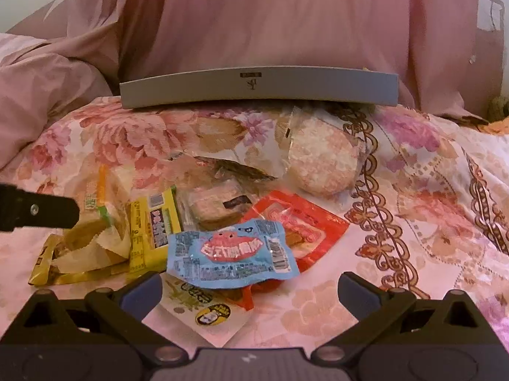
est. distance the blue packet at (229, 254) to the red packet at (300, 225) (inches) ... 3.0
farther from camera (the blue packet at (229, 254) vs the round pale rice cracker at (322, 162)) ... round pale rice cracker
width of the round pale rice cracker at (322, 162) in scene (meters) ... 0.073
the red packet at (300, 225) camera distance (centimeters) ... 23.6
